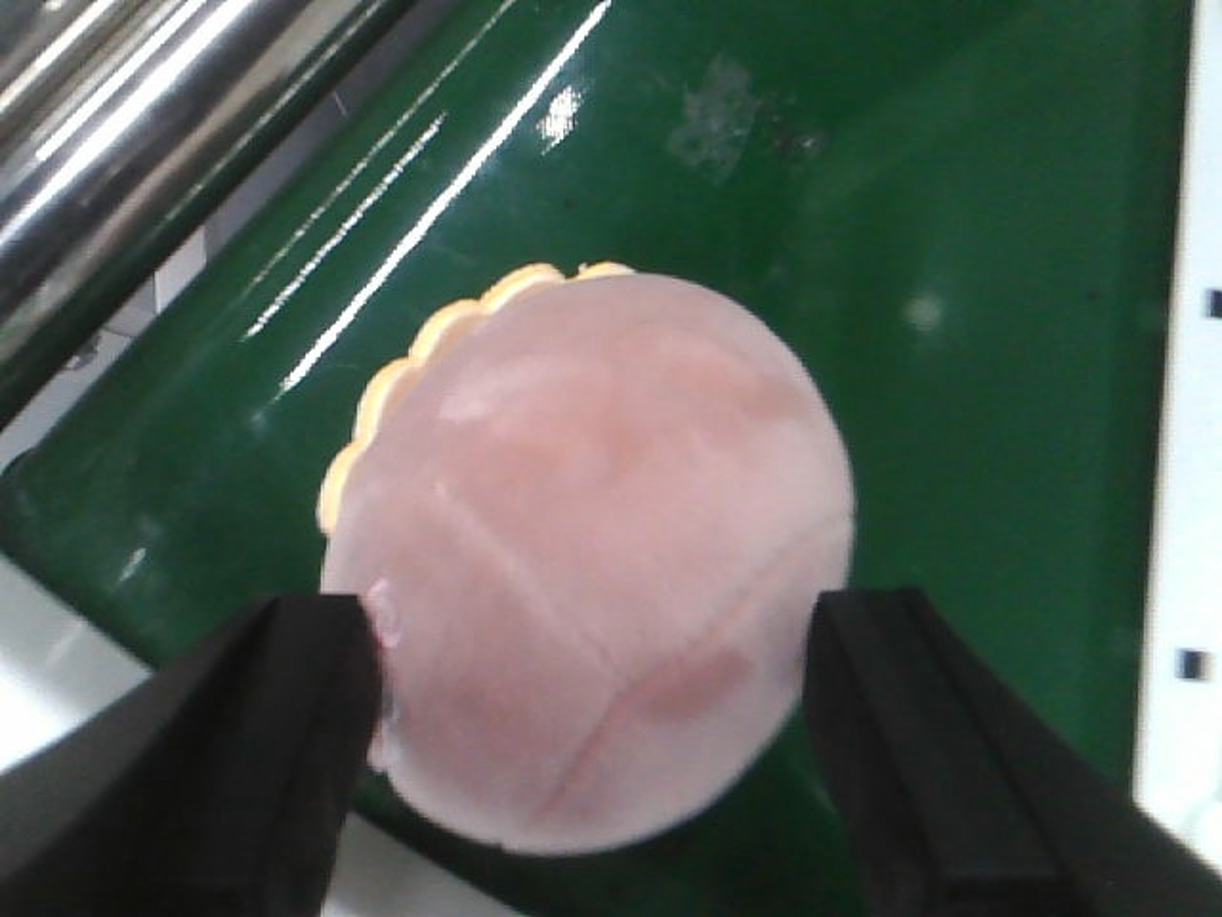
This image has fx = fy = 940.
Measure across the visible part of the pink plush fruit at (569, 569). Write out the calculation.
True span ~ 7.9 cm
Opposite edges: (465, 836), (683, 281)
Span in the image = sqrt((683 - 465)**2 + (836 - 281)**2) = 596 px
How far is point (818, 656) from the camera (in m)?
0.11
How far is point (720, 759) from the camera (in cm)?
11.7
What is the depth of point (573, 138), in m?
0.24
